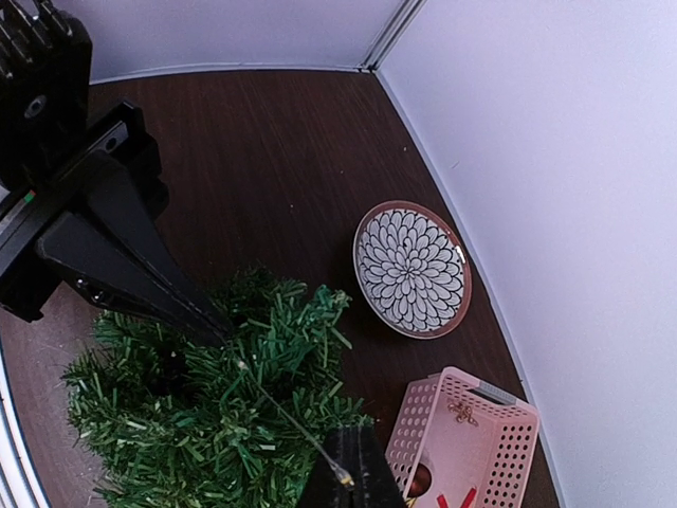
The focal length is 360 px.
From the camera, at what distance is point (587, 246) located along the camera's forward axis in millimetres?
454

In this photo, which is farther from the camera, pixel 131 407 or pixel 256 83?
pixel 256 83

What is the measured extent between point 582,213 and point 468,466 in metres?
0.415

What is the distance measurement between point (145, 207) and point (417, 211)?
469mm

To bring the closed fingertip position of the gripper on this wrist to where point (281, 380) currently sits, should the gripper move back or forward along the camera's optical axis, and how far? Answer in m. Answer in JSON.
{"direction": "forward", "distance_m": 0.050}

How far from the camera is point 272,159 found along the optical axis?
0.506 m

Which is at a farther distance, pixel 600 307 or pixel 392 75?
pixel 392 75

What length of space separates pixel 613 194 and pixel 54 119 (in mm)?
569

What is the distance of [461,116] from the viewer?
0.595 m

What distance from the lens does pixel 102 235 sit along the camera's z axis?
10.5 cm

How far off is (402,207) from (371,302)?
161 millimetres

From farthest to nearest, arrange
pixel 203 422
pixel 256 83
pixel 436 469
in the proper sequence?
pixel 256 83
pixel 436 469
pixel 203 422

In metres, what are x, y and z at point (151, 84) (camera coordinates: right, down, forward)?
(-0.298, -0.260, 0.462)

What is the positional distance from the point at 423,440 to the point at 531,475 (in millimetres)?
346

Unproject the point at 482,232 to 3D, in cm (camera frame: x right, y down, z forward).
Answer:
(25.3, -3.5, 61.9)

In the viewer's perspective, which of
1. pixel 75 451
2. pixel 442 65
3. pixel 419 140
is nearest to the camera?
pixel 75 451

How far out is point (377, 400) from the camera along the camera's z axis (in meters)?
0.438

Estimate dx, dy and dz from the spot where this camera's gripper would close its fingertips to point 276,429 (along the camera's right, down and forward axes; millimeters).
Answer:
(-27, 12, 29)

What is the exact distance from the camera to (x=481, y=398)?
0.443m

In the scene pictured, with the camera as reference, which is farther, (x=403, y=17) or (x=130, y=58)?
(x=403, y=17)

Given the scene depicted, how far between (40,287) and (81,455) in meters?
0.289

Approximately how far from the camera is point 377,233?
51.8 cm

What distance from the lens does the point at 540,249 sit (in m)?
0.528

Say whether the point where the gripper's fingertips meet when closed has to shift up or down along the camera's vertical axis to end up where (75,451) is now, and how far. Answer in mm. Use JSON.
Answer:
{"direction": "down", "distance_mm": 156}

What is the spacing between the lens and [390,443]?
41.2cm

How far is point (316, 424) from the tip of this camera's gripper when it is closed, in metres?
0.042

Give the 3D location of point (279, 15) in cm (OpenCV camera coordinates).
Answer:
(-11.0, -40.8, 52.2)
